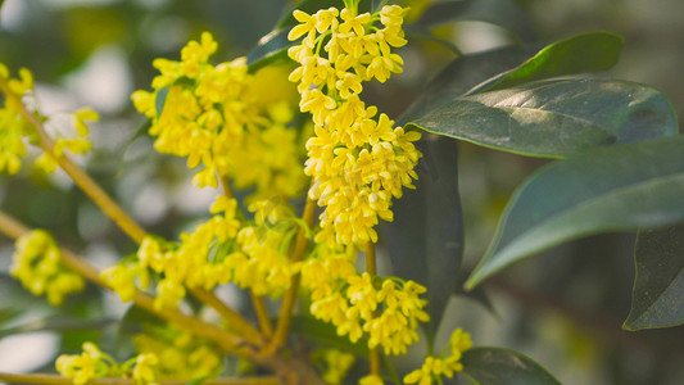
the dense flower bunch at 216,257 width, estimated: 2.5cm
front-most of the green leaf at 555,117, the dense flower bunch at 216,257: the green leaf
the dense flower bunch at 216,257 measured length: 6.5cm
